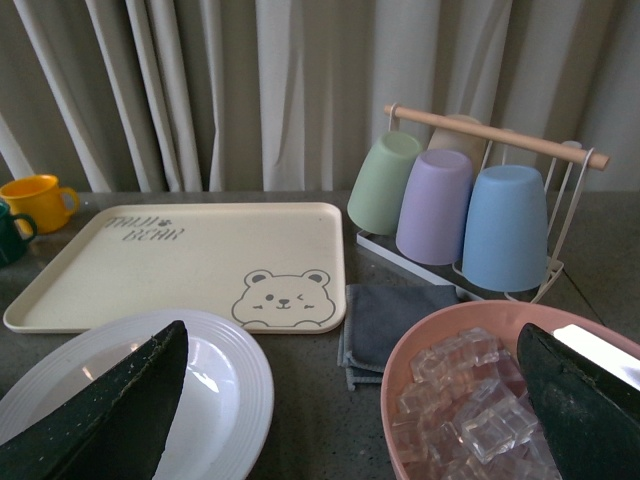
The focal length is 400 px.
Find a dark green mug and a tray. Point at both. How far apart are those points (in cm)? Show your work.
Dark green mug: at (12, 242), depth: about 53.4 cm
Tray: at (261, 265), depth: about 51.6 cm
Gap across the image: about 34.3 cm
Depth gap = 53.4 - 51.6 = 1.8 cm
Straight-line distance = sqrt(gap across the image^2 + depth gap^2) = sqrt(34.3^2 + 1.8^2) = 34.3 cm
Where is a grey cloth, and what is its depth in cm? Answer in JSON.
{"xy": [381, 310], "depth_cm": 42.5}
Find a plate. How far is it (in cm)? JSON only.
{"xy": [216, 440], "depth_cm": 31.2}
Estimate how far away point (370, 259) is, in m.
0.524
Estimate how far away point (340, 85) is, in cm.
60.5
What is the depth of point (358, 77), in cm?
60.6
